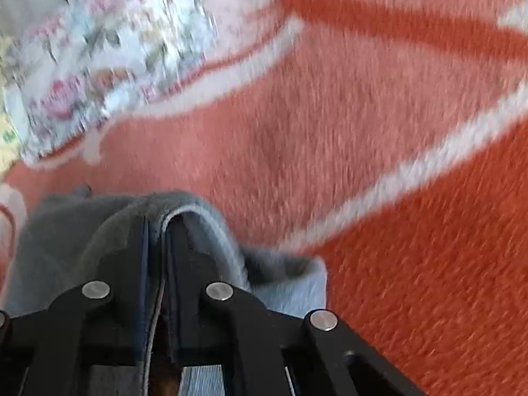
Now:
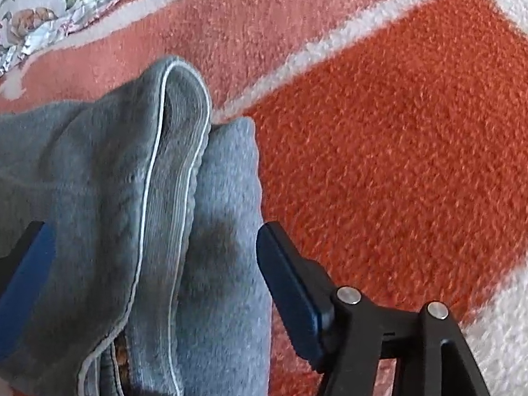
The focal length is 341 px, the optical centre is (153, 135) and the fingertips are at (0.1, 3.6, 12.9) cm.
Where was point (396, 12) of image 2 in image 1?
[498, 128]
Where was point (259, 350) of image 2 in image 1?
out of view
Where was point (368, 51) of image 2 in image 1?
[463, 183]
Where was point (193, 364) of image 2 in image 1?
out of view
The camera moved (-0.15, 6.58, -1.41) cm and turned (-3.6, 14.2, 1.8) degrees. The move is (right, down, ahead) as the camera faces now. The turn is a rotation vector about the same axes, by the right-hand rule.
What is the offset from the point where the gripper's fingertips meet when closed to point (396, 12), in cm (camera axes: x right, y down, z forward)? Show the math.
Same point in image 1: (498, 128)
Lens distortion: too large to triangulate
Depth by eye ≈ 17.8 cm
Right of the camera ≈ 16.6 cm
Down from the camera ≈ -8.4 cm
From the fingertips = (right, down, depth) - fingertips = (16.6, -8.4, 17.8) - (0.1, 3.6, 12.9) = (16.5, -12.0, 4.9) cm
Would closing now pinch that exact spot? no
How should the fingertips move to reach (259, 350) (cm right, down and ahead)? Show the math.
Same point in image 1: out of view, so can't triangulate
Depth by eye ≈ 11.3 cm
Right of the camera ≈ 4.3 cm
Down from the camera ≈ 8.7 cm
From the fingertips = (right, down, depth) - fingertips = (4.3, 8.7, 11.3) - (0.1, 3.6, 12.9) = (4.2, 5.1, -1.6) cm
Would closing now pinch that exact spot? no
